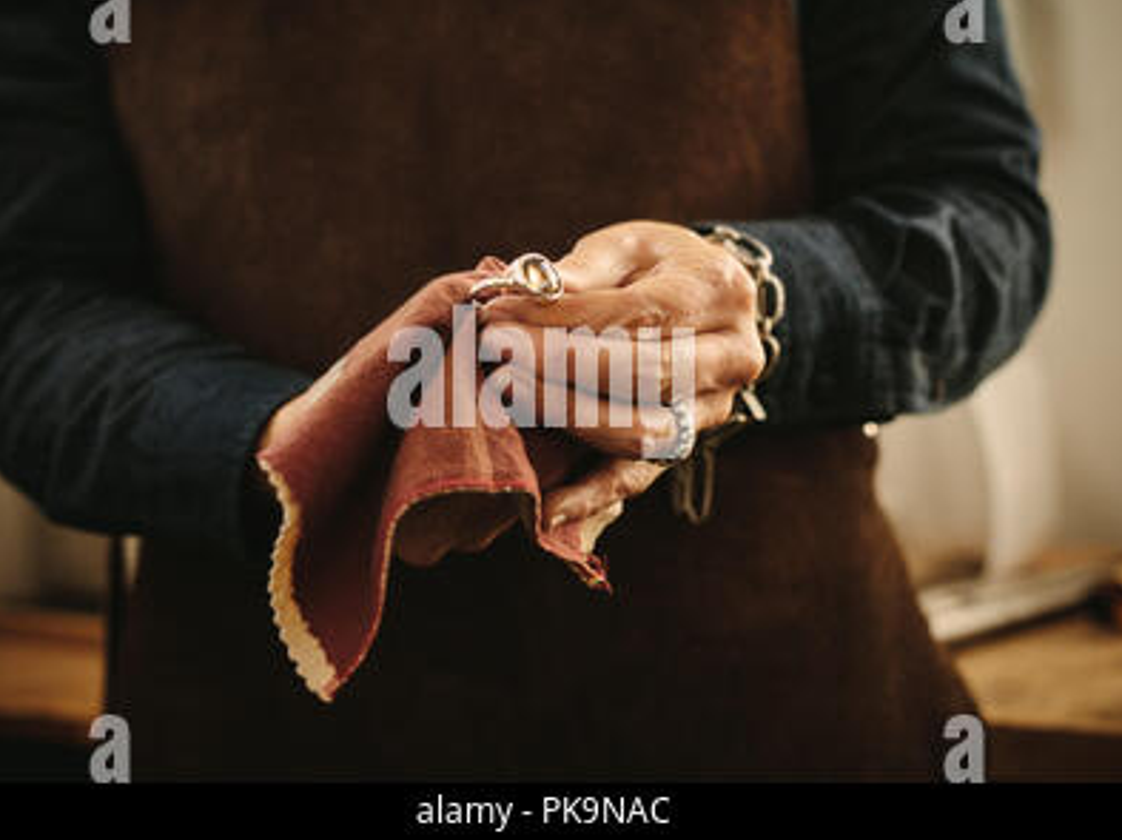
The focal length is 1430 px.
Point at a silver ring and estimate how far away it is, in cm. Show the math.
Pixel: (522, 280)
Edges: (468, 291), (559, 274)
Size in the image = sqrt((559 - 468)^2 + (291 - 274)^2) = 93 px
True size ≈ 3.1 cm
Distance = focal length * true size / size in the image = 1430 * 3.1 / 93 = 47.7 cm
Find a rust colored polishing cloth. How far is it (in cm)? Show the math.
Pixel: (397, 485)
Edges: (289, 650), (499, 263)
Size in the image = sqrt((499 - 289)^2 + (650 - 263)^2) = 440 px
True size ≈ 14.9 cm
Distance = focal length * true size / size in the image = 1430 * 14.9 / 440 = 48.4 cm
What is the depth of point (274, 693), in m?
0.675
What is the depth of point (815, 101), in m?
0.704
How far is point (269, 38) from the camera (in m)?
0.663
